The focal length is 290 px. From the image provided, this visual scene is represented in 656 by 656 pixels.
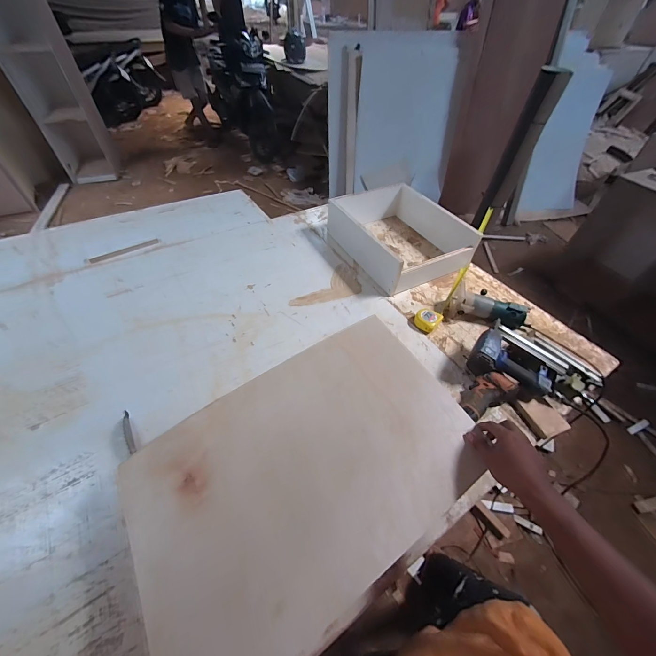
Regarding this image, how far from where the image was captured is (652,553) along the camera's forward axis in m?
1.224

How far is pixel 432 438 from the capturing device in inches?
20.88

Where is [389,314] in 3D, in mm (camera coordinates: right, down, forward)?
(199, -43, 942)

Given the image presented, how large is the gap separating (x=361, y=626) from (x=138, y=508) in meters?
1.041

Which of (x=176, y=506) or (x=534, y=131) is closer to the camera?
(x=176, y=506)

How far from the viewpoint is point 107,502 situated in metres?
0.574

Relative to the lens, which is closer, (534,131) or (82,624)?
(82,624)

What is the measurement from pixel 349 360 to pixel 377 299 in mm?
424

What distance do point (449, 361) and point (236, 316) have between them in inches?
25.48

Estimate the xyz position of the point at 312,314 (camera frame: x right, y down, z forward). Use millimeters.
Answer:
(-49, -44, 928)

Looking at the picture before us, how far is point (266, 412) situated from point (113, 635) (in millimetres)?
405

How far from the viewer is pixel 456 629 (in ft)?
1.557

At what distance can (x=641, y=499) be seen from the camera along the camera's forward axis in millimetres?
1333

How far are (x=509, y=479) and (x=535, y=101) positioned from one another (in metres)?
2.503

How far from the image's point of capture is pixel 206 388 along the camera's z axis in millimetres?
740

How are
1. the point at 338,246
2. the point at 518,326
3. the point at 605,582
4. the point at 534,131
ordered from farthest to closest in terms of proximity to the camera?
the point at 534,131 → the point at 338,246 → the point at 518,326 → the point at 605,582

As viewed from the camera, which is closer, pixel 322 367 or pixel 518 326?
pixel 322 367

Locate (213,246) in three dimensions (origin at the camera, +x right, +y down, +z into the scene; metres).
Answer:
(-0.441, -0.313, 1.123)

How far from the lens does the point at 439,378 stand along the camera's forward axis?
80.2cm

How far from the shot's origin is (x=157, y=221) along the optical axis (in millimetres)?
1217

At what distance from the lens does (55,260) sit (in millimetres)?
1033

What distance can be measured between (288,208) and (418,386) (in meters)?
2.483

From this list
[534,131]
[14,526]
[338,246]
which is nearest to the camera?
[14,526]
